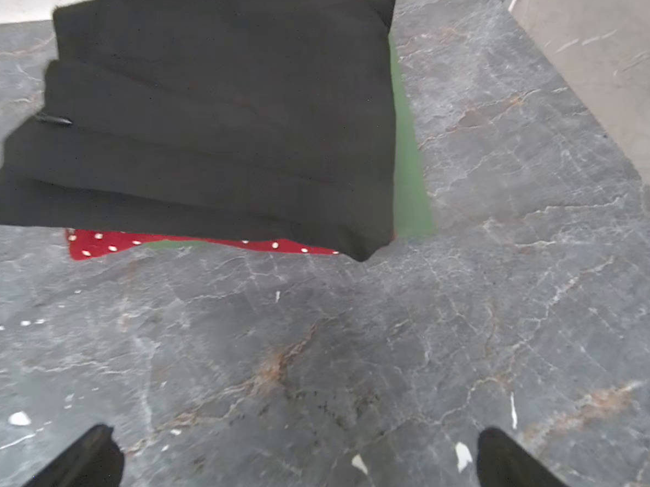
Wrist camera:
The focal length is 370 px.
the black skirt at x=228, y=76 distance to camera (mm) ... 198
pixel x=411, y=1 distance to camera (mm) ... 366
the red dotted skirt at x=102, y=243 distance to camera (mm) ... 209
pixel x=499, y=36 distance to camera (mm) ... 342
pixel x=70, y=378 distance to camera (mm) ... 177
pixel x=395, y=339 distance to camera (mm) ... 198
